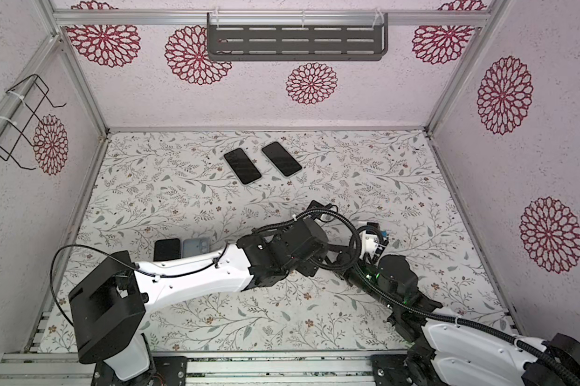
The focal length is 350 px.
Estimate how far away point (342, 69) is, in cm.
110.5
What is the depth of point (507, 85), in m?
0.924
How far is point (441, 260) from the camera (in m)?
0.937
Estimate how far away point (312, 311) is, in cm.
84.9
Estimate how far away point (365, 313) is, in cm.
84.8
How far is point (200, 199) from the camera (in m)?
1.056
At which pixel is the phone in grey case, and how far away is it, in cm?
(245, 170), 111.9 cm
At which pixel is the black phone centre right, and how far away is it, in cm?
(281, 158), 114.6 cm
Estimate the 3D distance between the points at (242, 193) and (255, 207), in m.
0.065
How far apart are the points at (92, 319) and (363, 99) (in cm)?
104.2
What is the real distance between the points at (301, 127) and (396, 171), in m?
0.360
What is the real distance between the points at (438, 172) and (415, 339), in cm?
64.4
